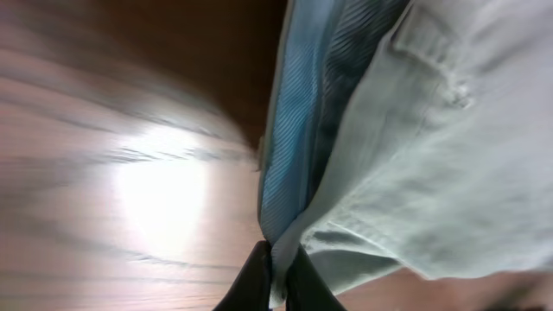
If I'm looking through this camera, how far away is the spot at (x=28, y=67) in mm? I'd estimate 84 millimeters.
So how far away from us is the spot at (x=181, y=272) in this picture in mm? Around 151 millimeters.
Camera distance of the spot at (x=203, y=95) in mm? The camera is 105 millimeters from the spot at (x=203, y=95).
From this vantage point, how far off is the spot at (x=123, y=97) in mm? The depth is 96 millimeters.
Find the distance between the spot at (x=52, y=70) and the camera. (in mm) 86 millimeters from the camera.
